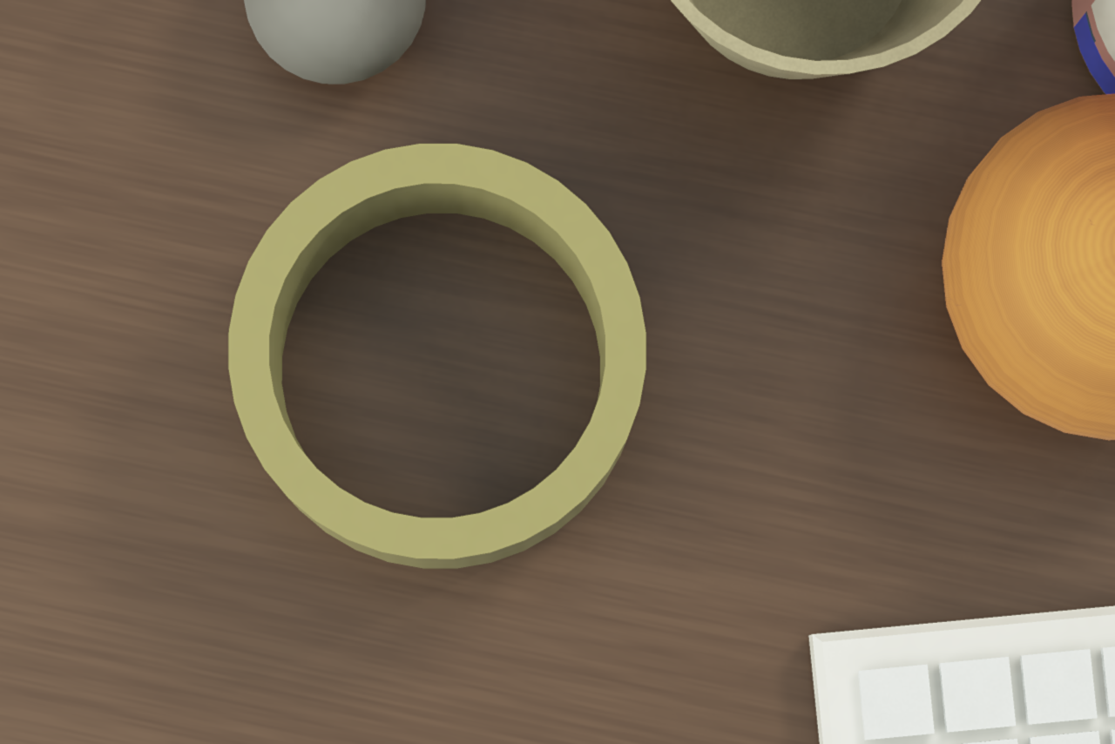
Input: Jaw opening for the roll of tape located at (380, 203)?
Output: 9 centimetres.
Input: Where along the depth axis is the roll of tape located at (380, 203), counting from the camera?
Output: 86 centimetres.
